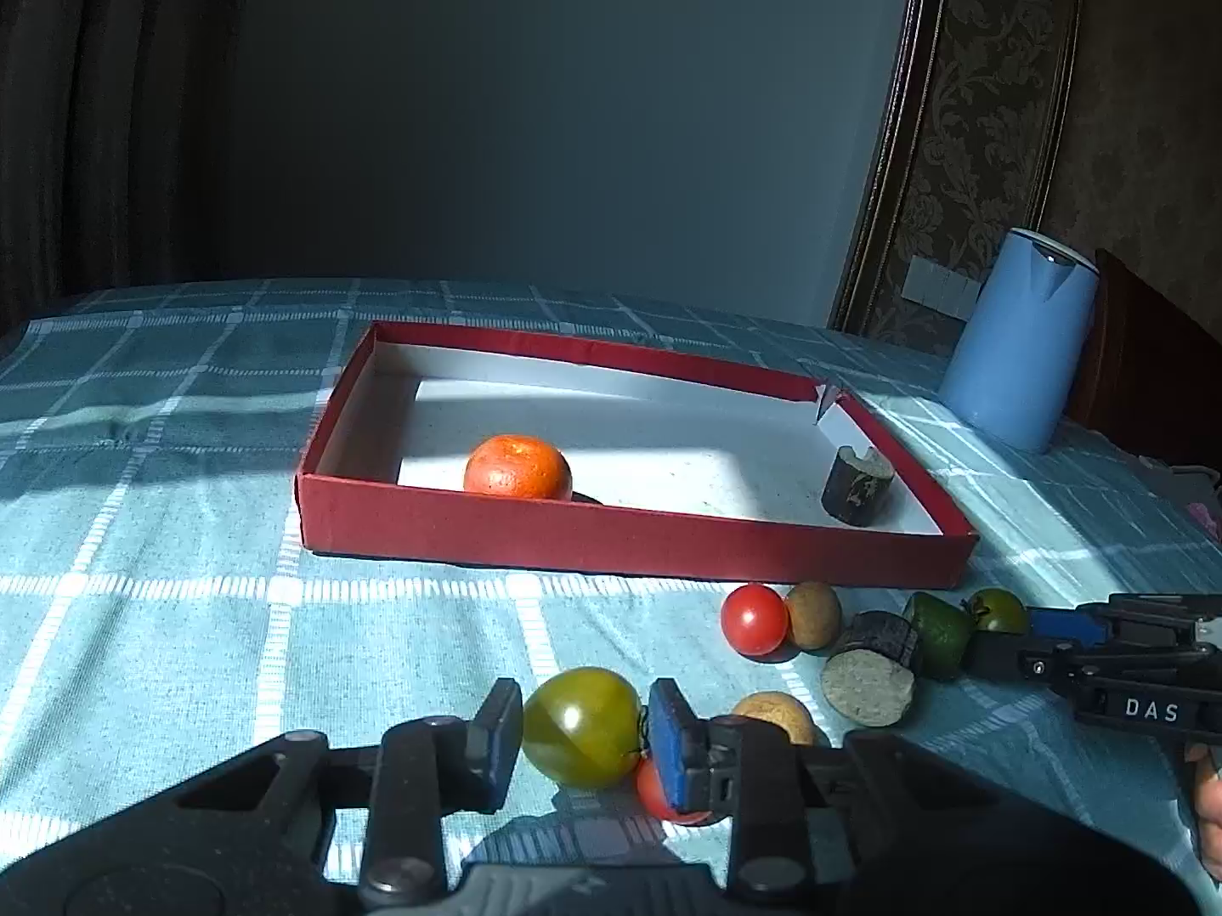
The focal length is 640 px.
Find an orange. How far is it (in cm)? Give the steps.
Position in the image: (512, 466)
Edges: (467, 461), (570, 471)
Apparent span = √((570 - 467)² + (471 - 461)²) = 103 px
Actual span ≈ 4.2 cm
Distance from the camera = focal length × actual span / apparent span = 640 × 4.2 / 103 = 26.1 cm
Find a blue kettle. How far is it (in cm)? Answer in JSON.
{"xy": [1009, 377], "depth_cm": 54.8}
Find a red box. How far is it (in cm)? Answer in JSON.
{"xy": [730, 443], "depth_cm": 38.0}
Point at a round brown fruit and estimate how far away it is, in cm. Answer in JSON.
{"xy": [815, 607], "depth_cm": 22.9}
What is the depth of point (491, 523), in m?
0.23
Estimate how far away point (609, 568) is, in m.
0.25
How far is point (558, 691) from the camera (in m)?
0.16
